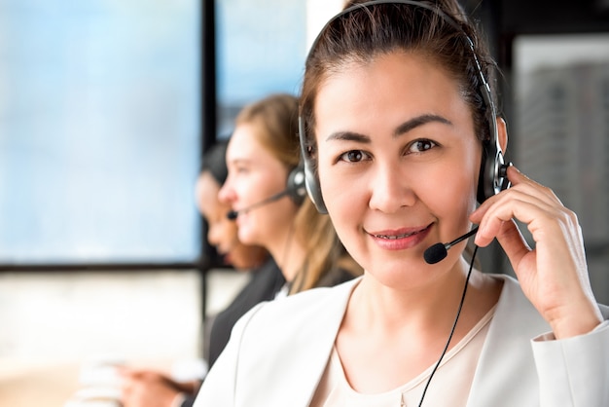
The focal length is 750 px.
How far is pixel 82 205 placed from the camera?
3855 mm

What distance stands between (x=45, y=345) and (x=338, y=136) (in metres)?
3.10

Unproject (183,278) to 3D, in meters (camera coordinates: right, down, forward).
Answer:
(-0.64, 0.40, 3.96)

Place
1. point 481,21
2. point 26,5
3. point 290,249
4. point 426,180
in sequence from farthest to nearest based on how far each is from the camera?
point 26,5
point 290,249
point 481,21
point 426,180

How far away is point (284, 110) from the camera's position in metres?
2.17

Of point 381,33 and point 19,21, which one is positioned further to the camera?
point 19,21

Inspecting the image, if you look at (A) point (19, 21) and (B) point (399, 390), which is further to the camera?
(A) point (19, 21)

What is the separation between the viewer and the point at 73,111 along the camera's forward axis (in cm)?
384

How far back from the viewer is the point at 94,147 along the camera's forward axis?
152 inches

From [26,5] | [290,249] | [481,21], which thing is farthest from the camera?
[26,5]

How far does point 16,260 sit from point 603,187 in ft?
9.36

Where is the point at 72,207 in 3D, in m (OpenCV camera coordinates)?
(-1.19, 0.02, 3.86)

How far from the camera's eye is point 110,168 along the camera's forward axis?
12.7ft

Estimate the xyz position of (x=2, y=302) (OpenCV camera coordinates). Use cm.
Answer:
(-153, 50, 382)

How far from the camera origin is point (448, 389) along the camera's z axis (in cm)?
105

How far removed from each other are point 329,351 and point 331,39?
48cm

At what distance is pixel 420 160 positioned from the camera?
1.03 m

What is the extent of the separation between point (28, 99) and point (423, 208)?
321cm

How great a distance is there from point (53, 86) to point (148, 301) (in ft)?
3.92

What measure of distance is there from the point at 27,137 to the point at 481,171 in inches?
127

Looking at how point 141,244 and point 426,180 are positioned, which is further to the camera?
point 141,244

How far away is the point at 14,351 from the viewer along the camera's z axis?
148 inches

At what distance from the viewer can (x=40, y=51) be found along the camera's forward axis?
378 centimetres
